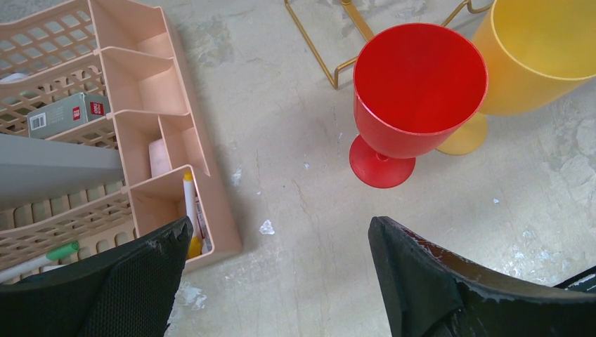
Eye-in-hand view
Going by the picture, should the yellow cup located at column 535, row 36 be shifted right or left to make it less off-centre?
Answer: left
Is pulling the red cup located at column 421, row 76 to the left in the photo a way to move it away from the yellow cup located at column 535, row 36?
Answer: yes
